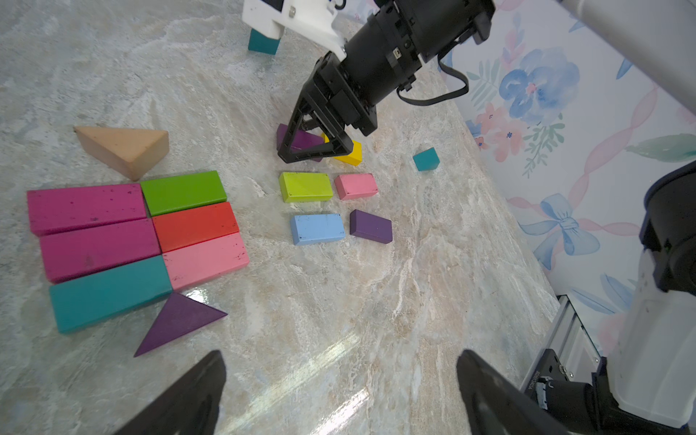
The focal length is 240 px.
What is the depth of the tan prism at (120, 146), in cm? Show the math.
Real size ≈ 3.3 cm
Endpoints: (119, 172), (122, 128)
Apparent size = √((122 − 119)² + (172 − 128)²) = 44 px
Distance from the camera = focal length × real size / apparent size = 240 × 3.3 / 44 = 18.0 cm
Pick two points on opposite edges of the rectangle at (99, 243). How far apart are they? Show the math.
Real size ≈ 3.0 cm
Endpoints: (96, 226), (104, 269)
Apparent size = √((104 − 96)² + (269 − 226)²) = 44 px
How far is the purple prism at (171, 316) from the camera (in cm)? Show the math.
Real size ≈ 2.4 cm
Endpoints: (165, 302), (181, 336)
Apparent size = √((181 − 165)² + (336 − 302)²) = 38 px
Distance from the camera = focal length × real size / apparent size = 240 × 2.4 / 38 = 15.2 cm
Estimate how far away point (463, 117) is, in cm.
68.0
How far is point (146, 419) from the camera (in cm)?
6.2
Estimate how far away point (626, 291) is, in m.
0.51
